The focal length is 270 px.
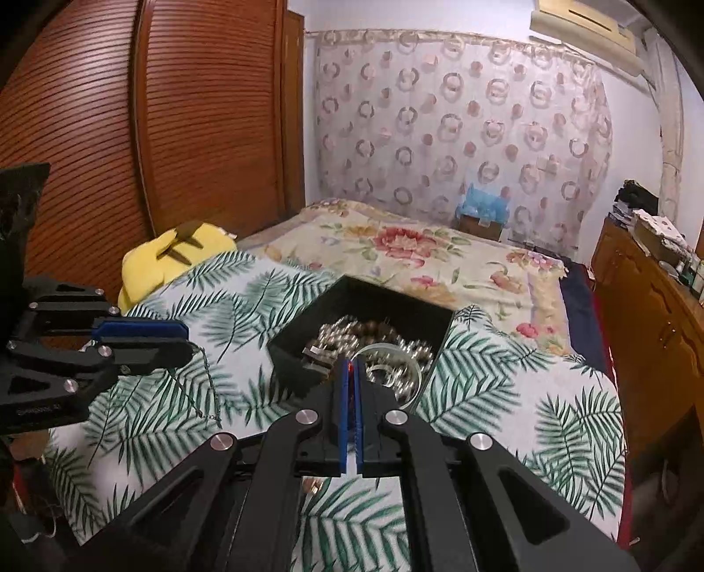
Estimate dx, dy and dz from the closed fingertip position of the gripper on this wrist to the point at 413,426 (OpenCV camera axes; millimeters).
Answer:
(18, 3, -54)

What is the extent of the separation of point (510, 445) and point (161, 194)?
1066mm

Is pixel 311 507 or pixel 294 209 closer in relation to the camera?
pixel 311 507

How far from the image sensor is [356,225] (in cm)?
126.9

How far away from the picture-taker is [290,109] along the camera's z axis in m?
1.15

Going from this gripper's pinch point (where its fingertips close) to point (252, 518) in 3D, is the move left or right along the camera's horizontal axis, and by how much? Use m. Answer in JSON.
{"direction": "left", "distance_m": 0.022}

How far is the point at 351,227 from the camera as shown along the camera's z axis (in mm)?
1239

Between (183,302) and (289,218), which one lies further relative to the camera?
(289,218)

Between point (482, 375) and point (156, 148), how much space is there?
1.04 metres

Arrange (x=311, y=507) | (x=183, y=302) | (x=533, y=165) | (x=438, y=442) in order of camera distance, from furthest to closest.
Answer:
(x=533, y=165)
(x=183, y=302)
(x=311, y=507)
(x=438, y=442)

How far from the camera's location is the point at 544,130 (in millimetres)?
1217

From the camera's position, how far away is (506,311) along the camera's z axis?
2.540 ft

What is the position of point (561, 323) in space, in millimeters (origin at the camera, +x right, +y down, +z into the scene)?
(729, 89, 726)

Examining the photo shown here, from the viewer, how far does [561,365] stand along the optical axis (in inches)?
9.75

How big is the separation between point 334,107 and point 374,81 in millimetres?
402

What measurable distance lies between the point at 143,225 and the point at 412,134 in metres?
1.79

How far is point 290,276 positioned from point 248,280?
6.6 cm

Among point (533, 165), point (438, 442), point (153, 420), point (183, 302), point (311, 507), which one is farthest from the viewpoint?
point (533, 165)

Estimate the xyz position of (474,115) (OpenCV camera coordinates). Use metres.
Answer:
(0.859, -1.260, 1.417)

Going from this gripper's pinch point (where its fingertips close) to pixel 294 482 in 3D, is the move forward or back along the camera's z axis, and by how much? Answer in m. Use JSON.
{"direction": "back", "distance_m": 0.074}

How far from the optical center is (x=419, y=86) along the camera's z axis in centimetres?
145.2

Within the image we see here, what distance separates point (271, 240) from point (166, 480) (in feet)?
3.39

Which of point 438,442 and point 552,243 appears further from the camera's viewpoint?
point 552,243

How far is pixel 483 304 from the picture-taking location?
0.80m

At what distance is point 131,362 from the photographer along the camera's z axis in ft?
0.31

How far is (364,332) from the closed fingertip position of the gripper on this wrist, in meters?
0.16

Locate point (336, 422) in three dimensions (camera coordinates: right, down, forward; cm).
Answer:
(-0.4, 3.9, 7.9)
